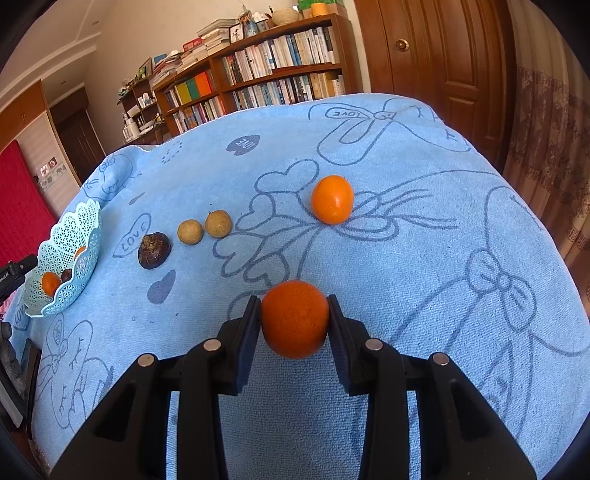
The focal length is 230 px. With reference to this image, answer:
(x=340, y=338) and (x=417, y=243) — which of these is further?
(x=417, y=243)

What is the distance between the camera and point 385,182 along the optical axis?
21.1 centimetres

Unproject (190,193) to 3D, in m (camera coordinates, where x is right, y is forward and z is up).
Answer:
(-0.140, 0.282, 0.068)

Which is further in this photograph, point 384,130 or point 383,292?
point 384,130

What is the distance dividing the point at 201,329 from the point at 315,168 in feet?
0.666

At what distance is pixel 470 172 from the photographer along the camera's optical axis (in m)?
0.196

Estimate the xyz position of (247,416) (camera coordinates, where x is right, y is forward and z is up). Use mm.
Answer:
(-26, 100, -98)

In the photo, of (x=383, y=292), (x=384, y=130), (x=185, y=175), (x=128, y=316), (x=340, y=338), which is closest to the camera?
(x=340, y=338)

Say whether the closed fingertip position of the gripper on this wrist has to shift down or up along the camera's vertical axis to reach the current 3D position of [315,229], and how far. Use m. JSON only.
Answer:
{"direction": "up", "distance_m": 0.048}

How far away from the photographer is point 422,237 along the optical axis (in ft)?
0.518

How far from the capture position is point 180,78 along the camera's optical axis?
3.997 ft

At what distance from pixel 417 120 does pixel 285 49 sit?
1.020 m

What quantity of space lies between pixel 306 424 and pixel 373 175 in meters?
0.227

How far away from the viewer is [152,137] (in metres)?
1.568

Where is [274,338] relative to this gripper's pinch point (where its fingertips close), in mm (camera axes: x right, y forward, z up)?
(-10, -30, -7)

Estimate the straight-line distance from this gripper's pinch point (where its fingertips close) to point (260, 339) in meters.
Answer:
0.032

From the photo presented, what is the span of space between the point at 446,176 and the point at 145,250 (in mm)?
324

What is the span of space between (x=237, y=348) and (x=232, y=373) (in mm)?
12

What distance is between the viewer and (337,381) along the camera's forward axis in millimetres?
106

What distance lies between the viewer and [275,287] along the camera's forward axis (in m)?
0.111

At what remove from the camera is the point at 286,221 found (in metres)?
0.201

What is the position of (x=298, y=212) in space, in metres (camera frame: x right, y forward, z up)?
(0.006, 0.207, 0.029)

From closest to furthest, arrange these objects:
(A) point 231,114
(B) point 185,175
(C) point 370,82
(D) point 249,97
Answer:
(B) point 185,175, (A) point 231,114, (C) point 370,82, (D) point 249,97

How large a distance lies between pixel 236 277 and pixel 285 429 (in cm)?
11.6

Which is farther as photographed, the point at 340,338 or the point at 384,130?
the point at 384,130

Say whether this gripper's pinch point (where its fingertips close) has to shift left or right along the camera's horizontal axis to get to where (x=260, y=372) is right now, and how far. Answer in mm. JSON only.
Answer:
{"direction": "left", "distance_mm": 20}

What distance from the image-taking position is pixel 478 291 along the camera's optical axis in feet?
0.376
